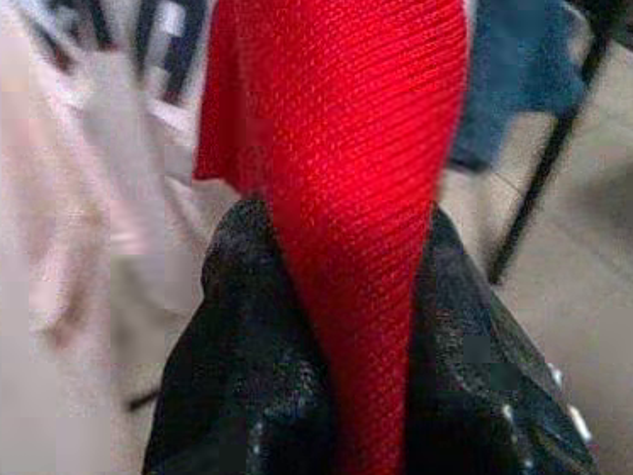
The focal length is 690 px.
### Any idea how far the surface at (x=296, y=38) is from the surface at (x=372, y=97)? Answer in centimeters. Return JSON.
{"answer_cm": 0.9}

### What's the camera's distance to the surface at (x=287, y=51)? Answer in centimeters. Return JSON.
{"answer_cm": 6.1}

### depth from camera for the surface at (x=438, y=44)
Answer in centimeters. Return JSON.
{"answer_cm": 6.0}

